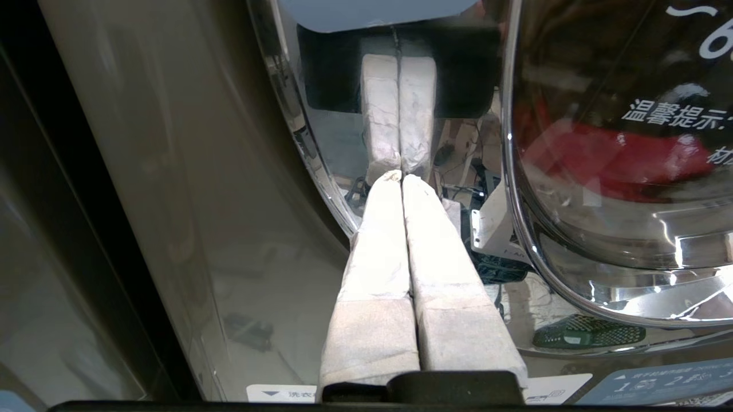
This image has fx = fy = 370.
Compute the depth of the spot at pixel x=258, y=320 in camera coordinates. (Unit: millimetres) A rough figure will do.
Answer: 221 millimetres
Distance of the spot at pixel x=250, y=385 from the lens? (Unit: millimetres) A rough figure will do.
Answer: 265 millimetres
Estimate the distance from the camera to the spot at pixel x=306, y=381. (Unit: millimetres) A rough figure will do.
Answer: 266 millimetres
